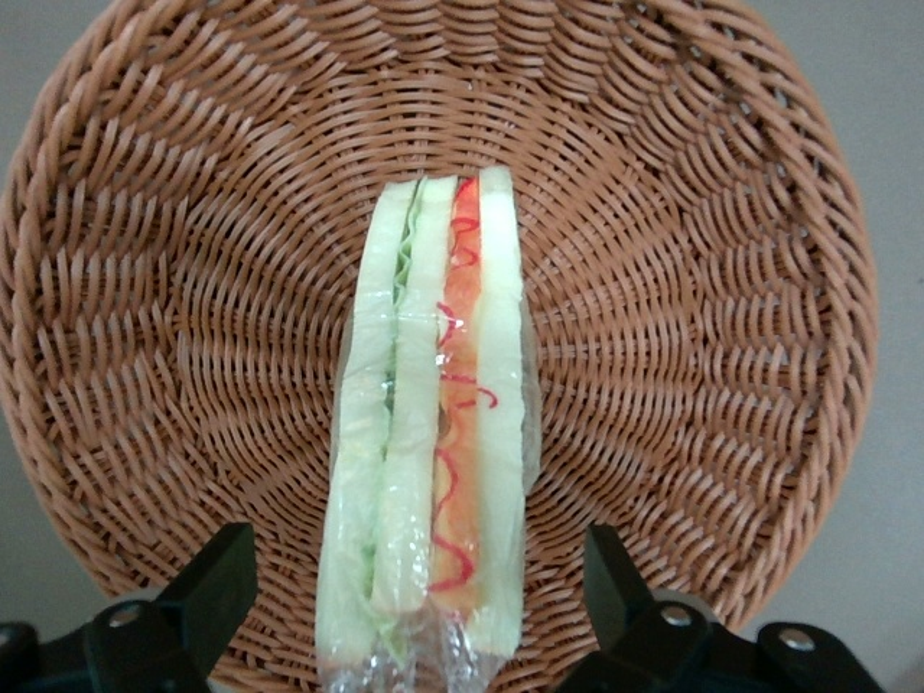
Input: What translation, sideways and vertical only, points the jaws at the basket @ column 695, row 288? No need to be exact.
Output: 103mm right, 68mm up
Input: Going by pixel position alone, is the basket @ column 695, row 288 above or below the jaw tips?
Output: above
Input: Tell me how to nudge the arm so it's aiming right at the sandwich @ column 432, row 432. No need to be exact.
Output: 4mm right, 36mm up
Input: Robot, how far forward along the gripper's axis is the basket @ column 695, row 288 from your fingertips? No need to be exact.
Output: 69mm
